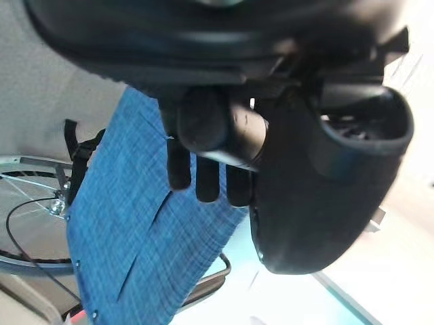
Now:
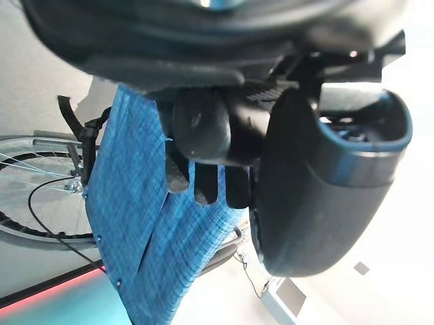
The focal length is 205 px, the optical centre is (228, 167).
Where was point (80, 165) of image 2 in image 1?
[66, 185]
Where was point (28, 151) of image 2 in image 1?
[14, 169]
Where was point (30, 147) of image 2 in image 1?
[16, 165]
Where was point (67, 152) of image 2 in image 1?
[54, 172]
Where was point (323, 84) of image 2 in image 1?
moved
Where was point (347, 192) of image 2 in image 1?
on the gripper
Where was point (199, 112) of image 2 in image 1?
moved
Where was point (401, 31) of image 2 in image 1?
on the gripper
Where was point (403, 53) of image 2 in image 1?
on the gripper
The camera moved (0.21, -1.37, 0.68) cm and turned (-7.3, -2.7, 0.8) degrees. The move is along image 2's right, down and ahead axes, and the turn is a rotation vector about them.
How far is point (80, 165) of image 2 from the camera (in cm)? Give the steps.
Match in image 1: (66, 185)
Lens distortion: small
Corrected for the turn = (66, 185) rotated by (7.3, 2.7, -0.8) degrees = (82, 161)
Shift in y = 161 - 165 = -4 px, too small to triangulate
Depth ≈ 67.5 cm
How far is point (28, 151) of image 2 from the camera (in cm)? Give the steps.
Match in image 1: (14, 169)
Lens distortion: small
Corrected for the turn = (14, 169) rotated by (7.3, 2.7, -0.8) degrees = (32, 146)
Shift in y = 146 - 151 = -5 px, too small to triangulate
Depth ≈ 62.2 cm
